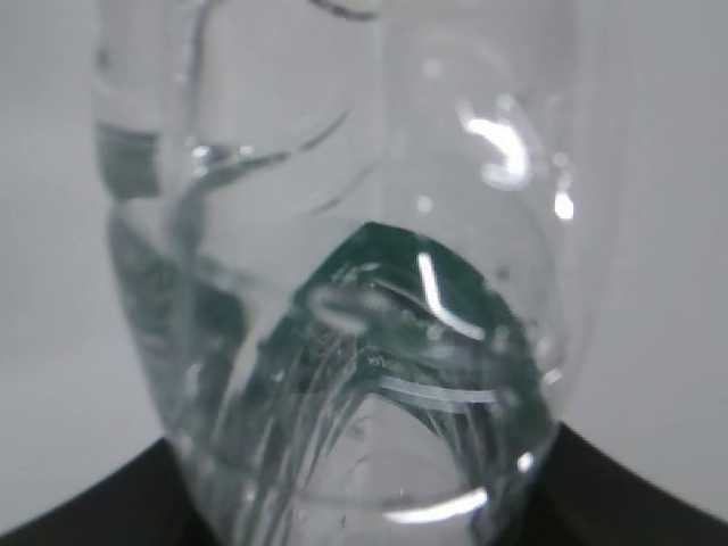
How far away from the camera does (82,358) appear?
0.289 metres

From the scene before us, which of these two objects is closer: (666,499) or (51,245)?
(666,499)

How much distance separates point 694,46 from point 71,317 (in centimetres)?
41.6

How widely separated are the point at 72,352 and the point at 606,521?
28.0 centimetres

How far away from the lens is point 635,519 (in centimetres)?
6.2

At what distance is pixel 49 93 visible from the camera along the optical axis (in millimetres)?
239

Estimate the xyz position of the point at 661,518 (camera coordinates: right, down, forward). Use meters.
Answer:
(0.033, 0.029, 0.062)

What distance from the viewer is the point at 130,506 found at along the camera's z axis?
0.218 feet

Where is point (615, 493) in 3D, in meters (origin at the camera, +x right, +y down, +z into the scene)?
(0.030, 0.029, 0.068)

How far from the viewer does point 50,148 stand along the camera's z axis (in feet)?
0.805

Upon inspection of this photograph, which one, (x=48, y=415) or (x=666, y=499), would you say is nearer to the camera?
(x=666, y=499)

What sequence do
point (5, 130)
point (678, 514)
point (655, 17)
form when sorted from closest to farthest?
point (678, 514) → point (5, 130) → point (655, 17)

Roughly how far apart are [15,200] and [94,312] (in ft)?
0.261

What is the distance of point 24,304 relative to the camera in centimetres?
24.6

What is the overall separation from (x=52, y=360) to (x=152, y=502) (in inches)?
9.36

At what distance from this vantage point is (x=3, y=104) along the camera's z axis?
0.219 m

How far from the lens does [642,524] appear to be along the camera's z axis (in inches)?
2.39

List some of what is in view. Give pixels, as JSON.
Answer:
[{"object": "bottle", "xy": [342, 286]}]
